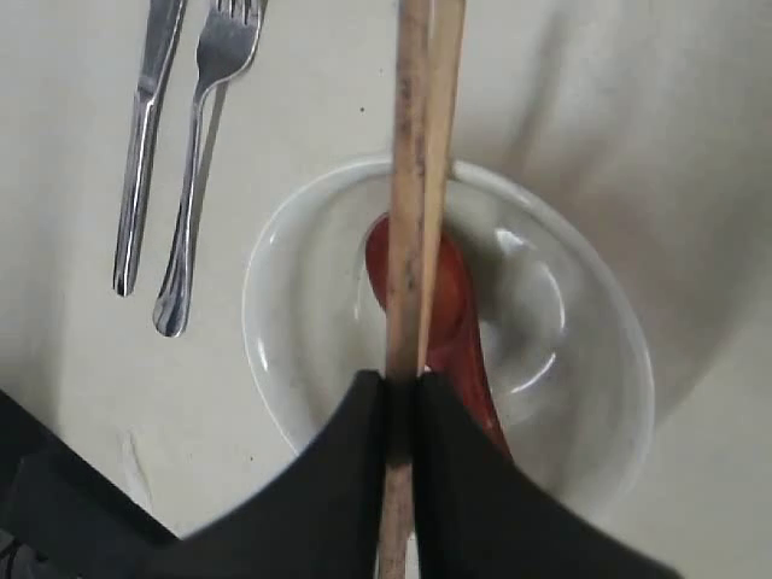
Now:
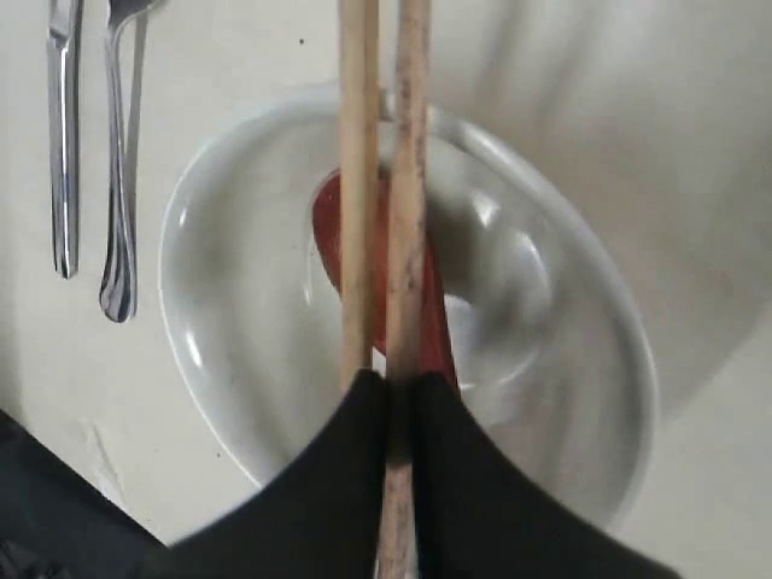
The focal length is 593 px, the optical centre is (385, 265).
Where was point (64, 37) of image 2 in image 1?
[150, 93]
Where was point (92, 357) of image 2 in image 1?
[137, 368]
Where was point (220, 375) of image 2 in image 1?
[285, 377]
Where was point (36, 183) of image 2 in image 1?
[105, 211]
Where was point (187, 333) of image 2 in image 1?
[259, 341]
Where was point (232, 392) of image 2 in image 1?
[294, 392]
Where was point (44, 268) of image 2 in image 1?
[101, 287]
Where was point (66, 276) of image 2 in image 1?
[123, 294]
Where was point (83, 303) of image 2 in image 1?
[137, 318]
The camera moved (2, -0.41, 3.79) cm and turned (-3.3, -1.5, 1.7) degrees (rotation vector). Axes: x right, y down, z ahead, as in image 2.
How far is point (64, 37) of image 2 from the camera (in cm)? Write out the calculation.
Match in image 1: (150, 93)
Lens distortion: small
Without the rotation = (150, 93) rotated by (3.3, 1.5, -1.7) degrees = (158, 64)
Disparity in x = 158 - 64 = 94 px
Pixels from centre = 158 - 385 = -227 px
Depth = (focal length · move right - pixels from centre · move ahead) / disparity = (593 · 2 - (-227) · 3.79) / 94 = (1186 - (-860.33)) / 94 = 2046.33 / 94 = 21.8 cm
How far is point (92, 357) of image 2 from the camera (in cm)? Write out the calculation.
Match in image 1: (137, 368)
Lens distortion: small
Without the rotation = (137, 368) rotated by (3.3, 1.5, -1.7) degrees = (160, 339)
Disparity in x = 160 - 92 = 68 px
Pixels from centre = 160 - 385 = -225 px
Depth = (focal length · move right - pixels from centre · move ahead) / disparity = (593 · 2 - (-225) · 3.79) / 68 = (1186 - (-852.75)) / 68 = 2038.75 / 68 = 30.0 cm
